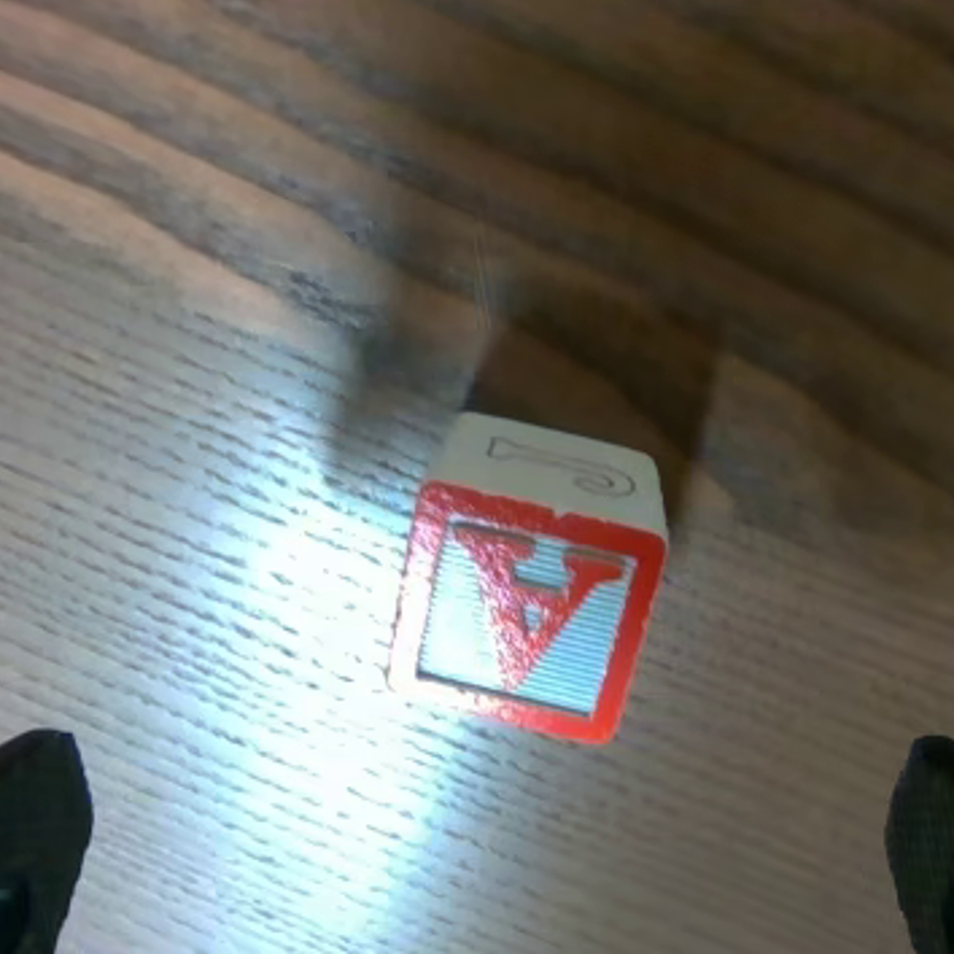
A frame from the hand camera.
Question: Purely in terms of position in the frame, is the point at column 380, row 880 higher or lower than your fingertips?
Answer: Lower

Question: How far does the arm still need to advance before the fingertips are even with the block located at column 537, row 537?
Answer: ~0.7 in

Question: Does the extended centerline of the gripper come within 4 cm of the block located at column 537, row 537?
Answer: Yes

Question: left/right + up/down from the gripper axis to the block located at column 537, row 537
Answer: 0.3 in right; 0.8 in up

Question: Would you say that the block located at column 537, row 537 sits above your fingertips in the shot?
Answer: Yes

